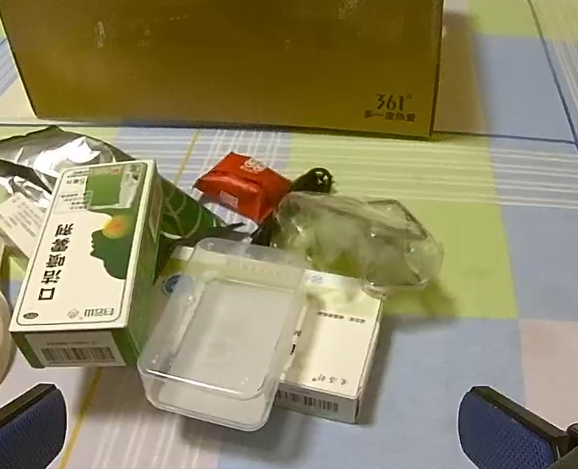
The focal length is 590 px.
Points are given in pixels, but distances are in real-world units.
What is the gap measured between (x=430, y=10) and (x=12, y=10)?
315mm

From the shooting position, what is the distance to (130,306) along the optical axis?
0.830 feet

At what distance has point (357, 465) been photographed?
26.8cm

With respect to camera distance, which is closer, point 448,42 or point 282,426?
point 282,426

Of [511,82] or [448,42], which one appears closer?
[511,82]

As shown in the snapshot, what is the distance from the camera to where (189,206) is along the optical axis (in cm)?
35.6

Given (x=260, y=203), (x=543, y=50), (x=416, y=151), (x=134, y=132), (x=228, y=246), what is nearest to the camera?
(x=228, y=246)

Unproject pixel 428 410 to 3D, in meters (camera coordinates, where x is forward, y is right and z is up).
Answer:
(0.286, 0.070, -0.088)

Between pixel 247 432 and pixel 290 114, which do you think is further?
pixel 290 114

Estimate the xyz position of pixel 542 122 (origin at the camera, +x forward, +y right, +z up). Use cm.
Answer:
(45.4, 20.7, 9.2)

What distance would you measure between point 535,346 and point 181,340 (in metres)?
0.19

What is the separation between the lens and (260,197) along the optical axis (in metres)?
0.38

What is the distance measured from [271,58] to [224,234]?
135 mm

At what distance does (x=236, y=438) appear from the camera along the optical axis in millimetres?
281

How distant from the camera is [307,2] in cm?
37.5

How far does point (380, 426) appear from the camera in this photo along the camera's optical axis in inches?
11.10

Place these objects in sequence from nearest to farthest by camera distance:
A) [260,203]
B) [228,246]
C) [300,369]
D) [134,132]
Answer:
1. [300,369]
2. [228,246]
3. [260,203]
4. [134,132]

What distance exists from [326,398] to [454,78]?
339 millimetres

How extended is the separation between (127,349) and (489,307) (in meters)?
0.20

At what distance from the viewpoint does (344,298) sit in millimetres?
308

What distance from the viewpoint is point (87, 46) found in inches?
16.91

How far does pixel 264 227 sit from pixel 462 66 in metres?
0.28

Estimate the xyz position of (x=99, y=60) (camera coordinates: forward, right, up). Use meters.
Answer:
(0.438, -0.146, 0.137)
